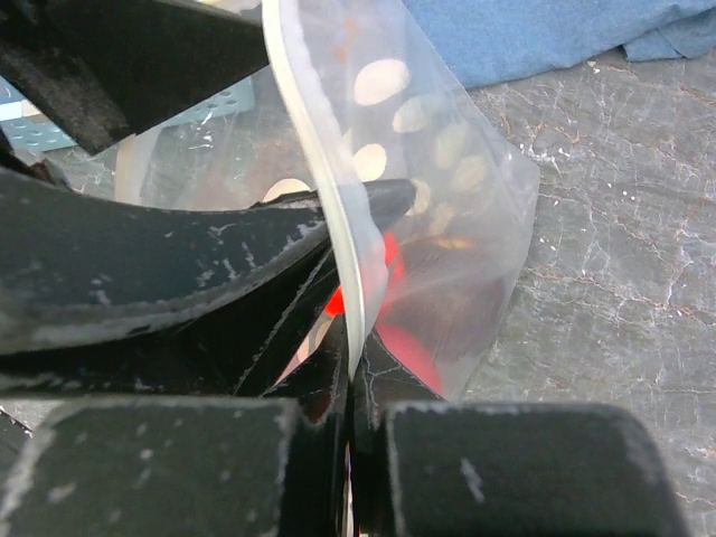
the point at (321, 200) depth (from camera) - 9.8cm
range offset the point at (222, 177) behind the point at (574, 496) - 32.4cm
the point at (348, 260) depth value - 10.0cm
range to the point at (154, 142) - 35.8cm
